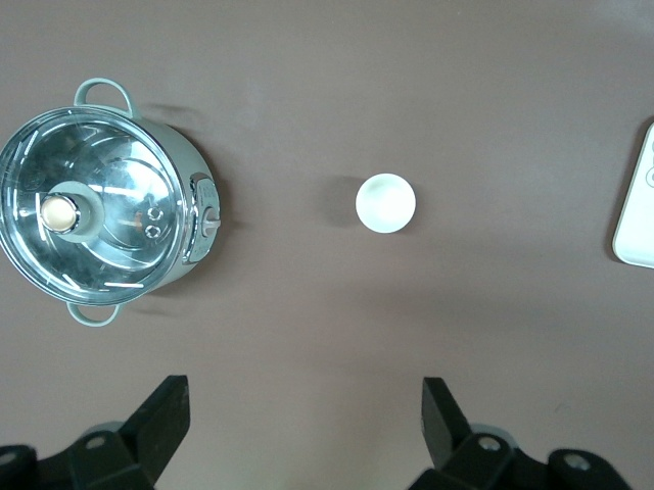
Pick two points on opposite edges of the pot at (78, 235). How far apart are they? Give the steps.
Real span ≈ 26.2 cm
Edges: (14, 264), (187, 140)
Apparent span = √((187 - 14)² + (264 - 140)²) = 213 px
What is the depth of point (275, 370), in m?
0.65
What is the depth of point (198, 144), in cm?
59.1
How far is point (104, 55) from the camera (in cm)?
57.3
